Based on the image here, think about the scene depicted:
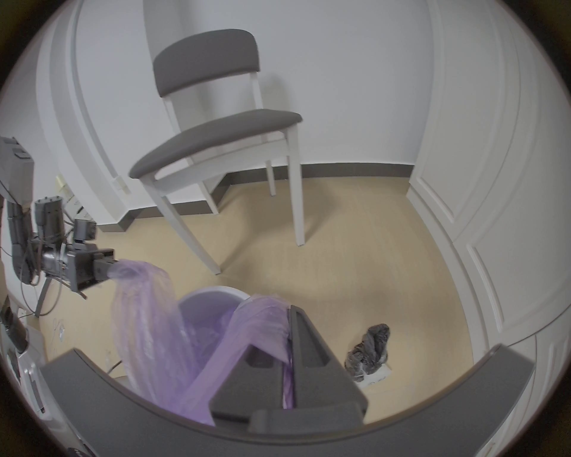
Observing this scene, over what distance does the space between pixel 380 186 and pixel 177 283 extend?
1116mm

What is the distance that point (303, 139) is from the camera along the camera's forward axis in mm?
750

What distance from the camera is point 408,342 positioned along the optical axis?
0.29 metres

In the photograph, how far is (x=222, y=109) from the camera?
2.095ft

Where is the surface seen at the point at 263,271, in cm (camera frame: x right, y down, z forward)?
(-7.6, 15.0, 52.6)

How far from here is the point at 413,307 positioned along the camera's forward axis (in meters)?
0.36

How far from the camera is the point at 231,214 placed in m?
0.77

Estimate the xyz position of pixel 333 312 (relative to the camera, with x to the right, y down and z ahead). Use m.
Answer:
(0.139, 0.243, 0.403)

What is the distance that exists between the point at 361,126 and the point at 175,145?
826 mm

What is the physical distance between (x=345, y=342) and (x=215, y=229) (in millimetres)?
688

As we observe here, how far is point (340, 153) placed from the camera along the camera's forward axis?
78.4 centimetres

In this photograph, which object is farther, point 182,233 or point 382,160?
point 382,160

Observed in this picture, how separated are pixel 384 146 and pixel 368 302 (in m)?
0.81

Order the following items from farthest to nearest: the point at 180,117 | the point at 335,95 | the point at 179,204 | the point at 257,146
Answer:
the point at 179,204, the point at 335,95, the point at 180,117, the point at 257,146

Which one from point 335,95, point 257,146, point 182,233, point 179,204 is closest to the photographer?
point 257,146

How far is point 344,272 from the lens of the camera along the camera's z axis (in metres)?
0.48

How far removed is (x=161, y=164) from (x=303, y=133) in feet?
2.32

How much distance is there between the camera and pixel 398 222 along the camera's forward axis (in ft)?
1.93

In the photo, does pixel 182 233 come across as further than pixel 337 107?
No

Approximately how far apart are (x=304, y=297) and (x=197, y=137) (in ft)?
1.65

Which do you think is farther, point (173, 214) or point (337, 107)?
point (337, 107)

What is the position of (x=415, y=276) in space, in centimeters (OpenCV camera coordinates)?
(44.9, 16.5, 42.1)

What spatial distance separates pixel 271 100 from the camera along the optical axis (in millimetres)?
609
